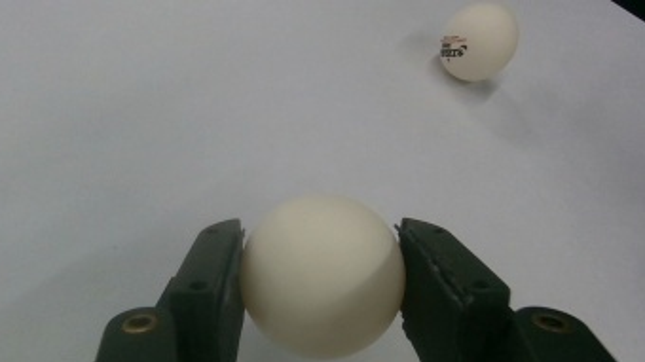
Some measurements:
I need the width of the white ball at (x=321, y=275). roughly 3.5 centimetres
distance from camera to the white ball at (x=321, y=275)? roughly 8.4 centimetres
